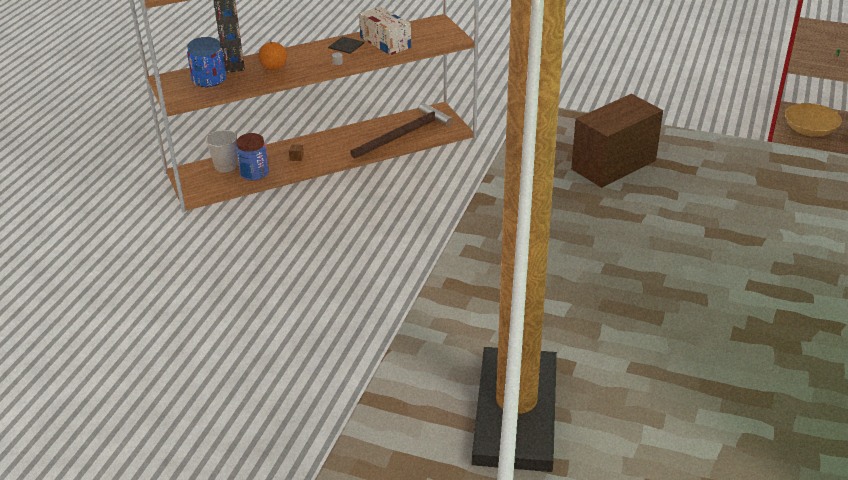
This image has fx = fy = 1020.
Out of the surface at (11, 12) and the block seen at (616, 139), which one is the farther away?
The surface at (11, 12).
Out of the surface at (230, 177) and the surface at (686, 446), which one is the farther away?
The surface at (230, 177).
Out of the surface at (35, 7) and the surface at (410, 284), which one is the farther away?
The surface at (35, 7).
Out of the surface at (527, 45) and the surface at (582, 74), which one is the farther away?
The surface at (582, 74).
